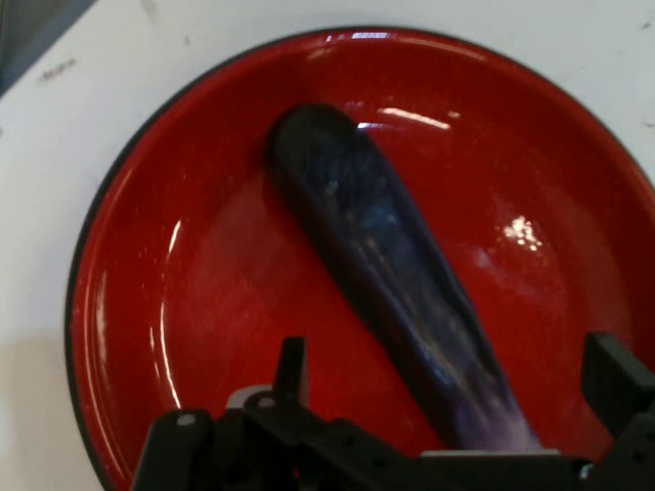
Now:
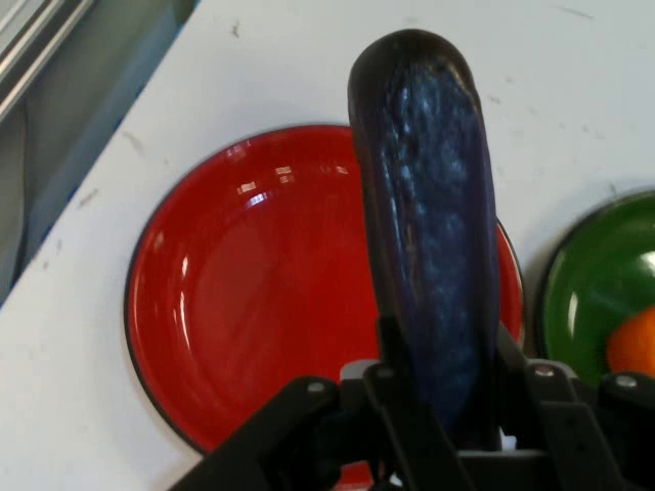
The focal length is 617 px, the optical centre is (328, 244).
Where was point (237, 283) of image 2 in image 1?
[261, 260]
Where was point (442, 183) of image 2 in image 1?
moved
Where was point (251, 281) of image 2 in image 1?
[282, 261]
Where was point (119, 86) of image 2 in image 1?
out of view
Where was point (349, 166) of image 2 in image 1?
[469, 112]
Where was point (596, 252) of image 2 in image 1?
out of view
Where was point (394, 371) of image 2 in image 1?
on the gripper
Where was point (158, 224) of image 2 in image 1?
[154, 142]
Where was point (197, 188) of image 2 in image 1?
[228, 96]
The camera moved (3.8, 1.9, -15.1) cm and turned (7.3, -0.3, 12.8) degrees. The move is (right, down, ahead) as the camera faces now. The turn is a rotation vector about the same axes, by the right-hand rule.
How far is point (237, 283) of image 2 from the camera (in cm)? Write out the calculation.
In image 1: (261, 260)
Lens distortion: small
Corrected for the turn = (261, 260) rotated by (-7.3, 0.3, -12.8) degrees = (277, 353)
Disparity in y = 353 - 283 = 70 px
Pixels from centre = 353 - 244 = 109 px
Depth = (focal length · move down - pixels from centre · move ahead) / disparity = (617 · 1.9 - 109 · (-15.1)) / 70 = (1172.3 - (-1645.9)) / 70 = 2818.2 / 70 = 40.3 cm
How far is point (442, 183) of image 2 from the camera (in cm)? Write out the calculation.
In image 1: it moved, so can't triangulate
Estimated depth ≈ 14.9 cm
